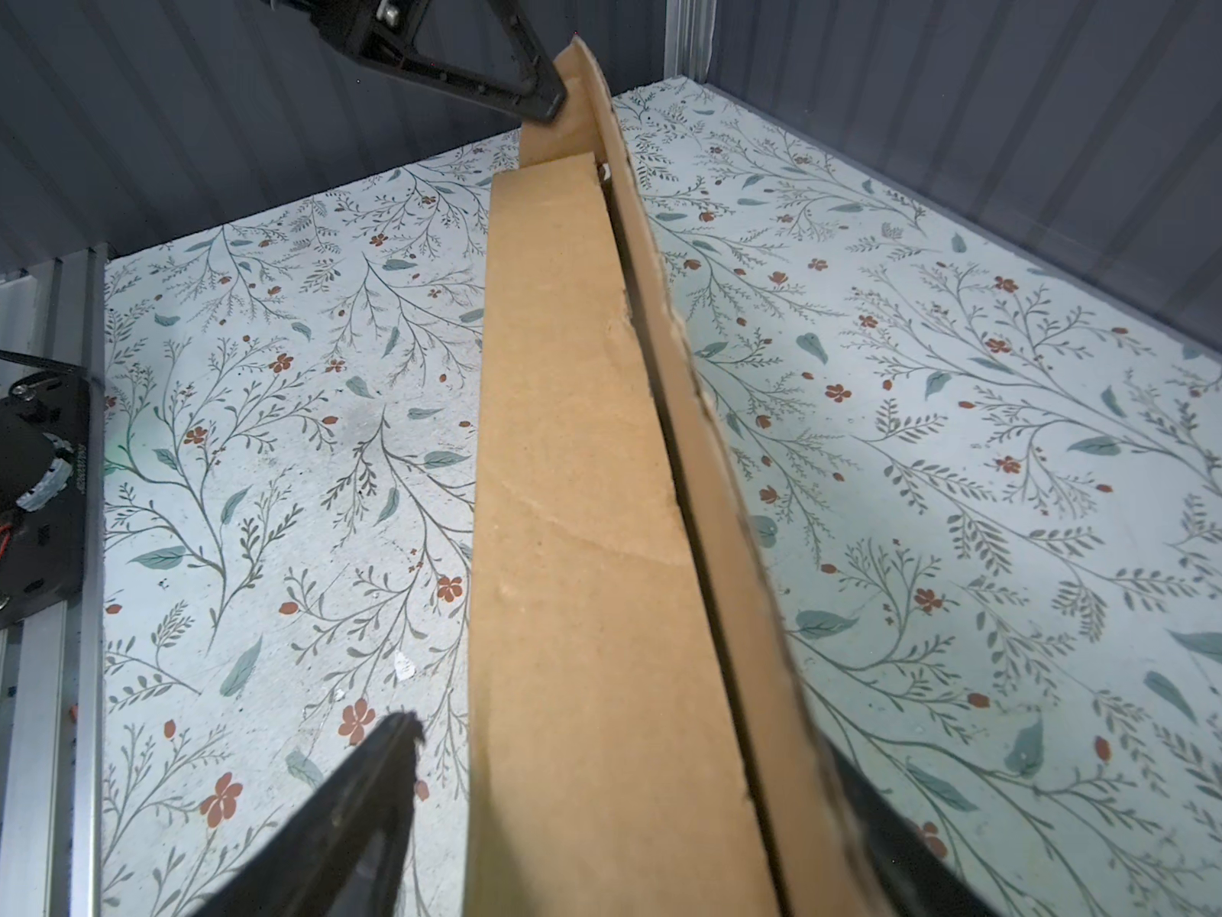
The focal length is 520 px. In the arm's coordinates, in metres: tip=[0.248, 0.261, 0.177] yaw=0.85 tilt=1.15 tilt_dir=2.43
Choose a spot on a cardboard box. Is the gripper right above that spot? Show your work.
Cardboard box: pixel (657, 794)
Where the gripper would land: (591, 740)
Error right in the picture: about 0.011 m
Error up in the picture: about -0.009 m
Picture right, in the arm's axes = (cos(yaw), sin(yaw)) = (cos(0.85), sin(0.85)) = (0.660, 0.751)
Picture up, in the arm's axes = (-sin(yaw), cos(yaw)) = (-0.751, 0.660)
Move = error right * picture right + error up * picture up = 0.011 * (0.660, 0.751) + (-0.009) * (-0.751, 0.660) = (0.014, 0.002) m
Target = tip + move = (0.248, 0.261) + (0.014, 0.002) = (0.262, 0.263) m
Distance to move = sqrt(0.014^2 + 0.002^2) = 0.014 m
Lined up (within 0.02 m)? 0.014 < 0.02, so yes
